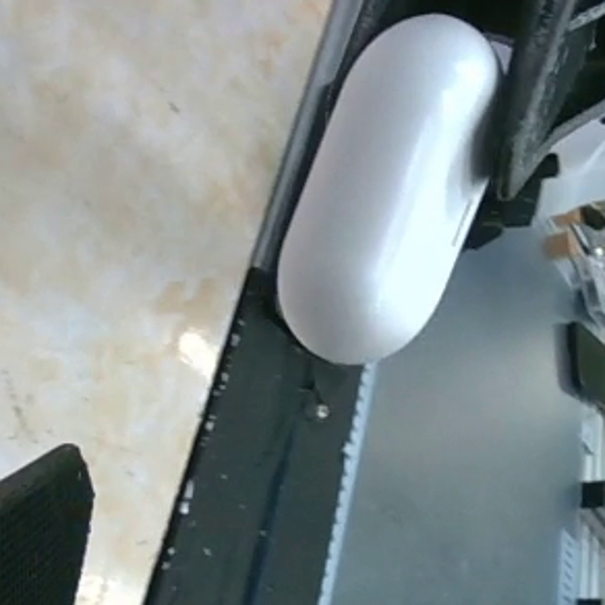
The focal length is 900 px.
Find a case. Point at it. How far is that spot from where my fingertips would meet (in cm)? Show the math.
Where the fingertips would meet: at (356, 469), depth ≈ 14.9 cm
Case: at (390, 187), depth ≈ 15.5 cm
Ahead = object depth - fingertip depth = 15.5 - 14.9 = 0.6 cm
Right of the fingertips ≈ 0.6 cm
Down from the fingertips ≈ -4.8 cm
Distance = √(ahead² + right² + down²) = √(0.6² + 0.6² + (-4.8)²) = 4.9 cm
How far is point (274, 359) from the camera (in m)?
0.510
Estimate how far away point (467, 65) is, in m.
0.158
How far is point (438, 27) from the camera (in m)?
0.159
